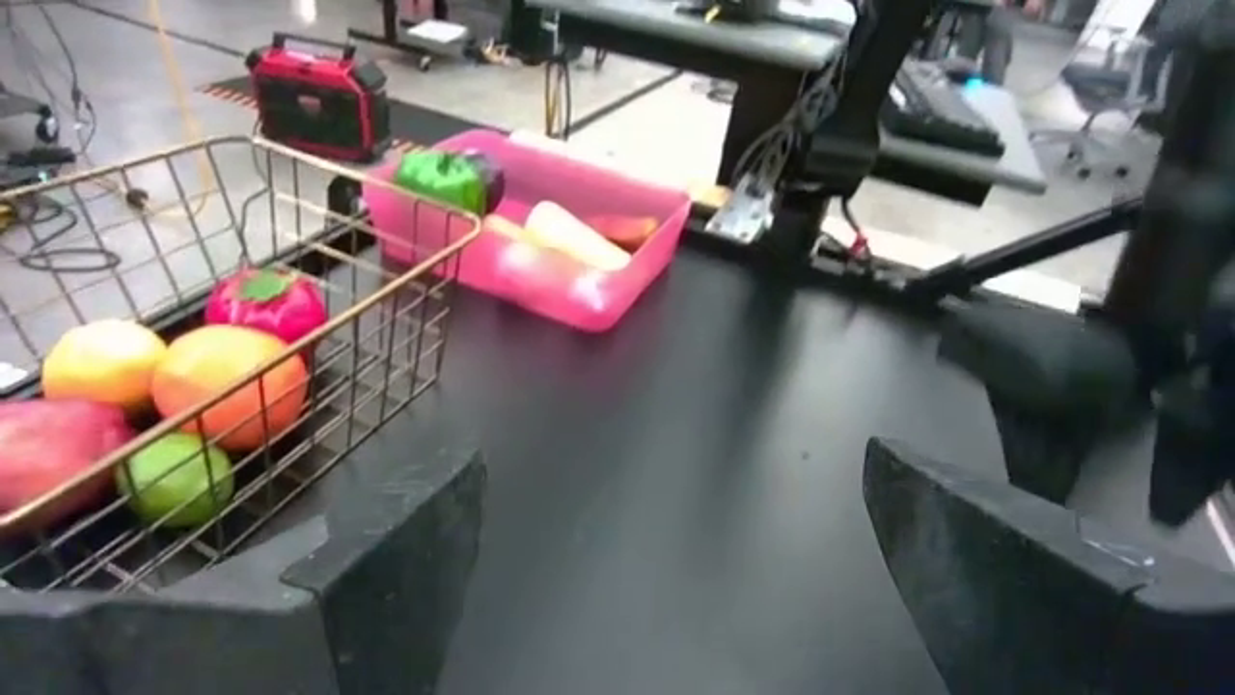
Pushing the fruit at (217, 356) to the green pepper moves it, in depth from the camera, farther
the on-screen vertical direction for getting the green pepper to the fruit at (217, 356) is down
For the fruit at (217, 356) to be centred across the width of the image, it must move to the right.
Horizontal move in the image needed to bring the fruit at (217, 356) to the green pepper: right.
